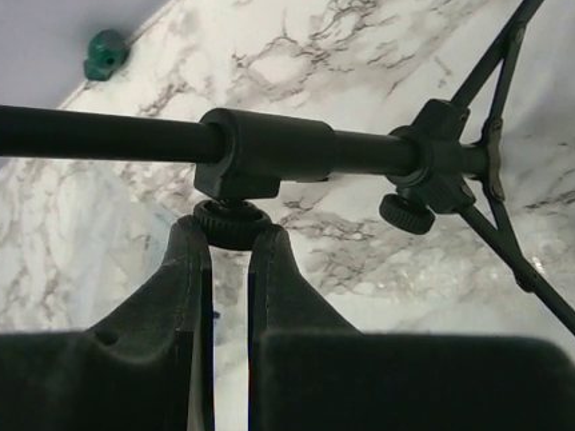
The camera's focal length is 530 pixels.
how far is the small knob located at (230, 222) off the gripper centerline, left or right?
2 millimetres left.
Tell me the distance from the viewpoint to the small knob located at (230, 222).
134 millimetres.
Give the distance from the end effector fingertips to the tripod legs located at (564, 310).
137 millimetres.
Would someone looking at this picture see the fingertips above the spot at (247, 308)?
Yes.
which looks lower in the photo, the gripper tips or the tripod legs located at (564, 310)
The tripod legs located at (564, 310).
